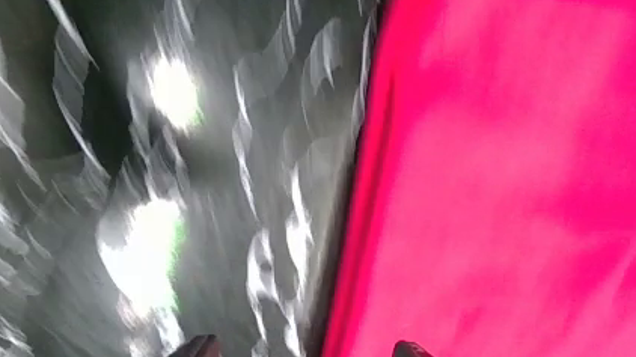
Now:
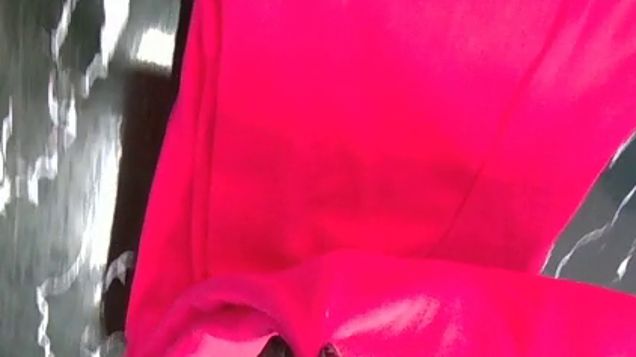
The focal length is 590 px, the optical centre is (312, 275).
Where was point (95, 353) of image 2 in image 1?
[296, 184]
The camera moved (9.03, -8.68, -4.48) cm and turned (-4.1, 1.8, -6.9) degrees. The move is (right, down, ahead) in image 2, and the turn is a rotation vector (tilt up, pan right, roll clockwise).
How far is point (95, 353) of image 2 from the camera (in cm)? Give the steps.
In image 1: (296, 184)
Lens distortion: small
With the camera's turn undone = (296, 184) rotated by (4.1, -1.8, 6.9) degrees = (291, 138)
Parallax in y = 138 − 353 = -215 px
Pixels from centre = 138 − 275 = -137 px
Depth = (focal length × move down − pixels from centre × move ahead) / parallax = (590 × (-8.68) − (-137) × (-4.48)) / (-215) = (-5121.2 − 613.76) / (-215) = -5734.96 / (-215) = 26.7 cm
